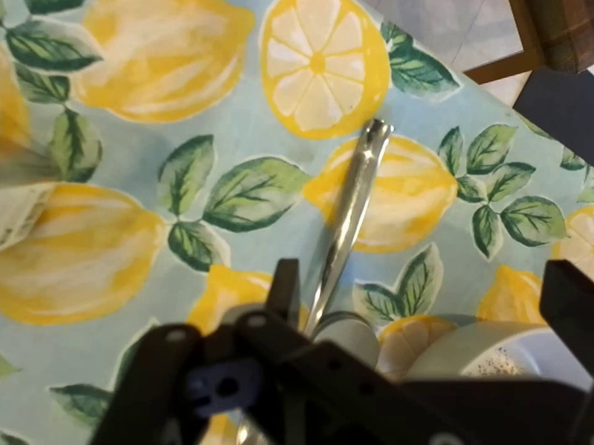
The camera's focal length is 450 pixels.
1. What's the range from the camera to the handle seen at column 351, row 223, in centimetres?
Approximately 25.3 cm
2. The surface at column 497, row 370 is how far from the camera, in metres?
Approximately 0.279 m
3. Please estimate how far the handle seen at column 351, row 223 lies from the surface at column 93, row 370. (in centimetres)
Approximately 15.0 cm
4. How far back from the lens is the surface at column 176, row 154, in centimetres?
Approximately 23.0 cm
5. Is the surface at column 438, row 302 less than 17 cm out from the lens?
No
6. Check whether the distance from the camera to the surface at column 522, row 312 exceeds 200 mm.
Yes
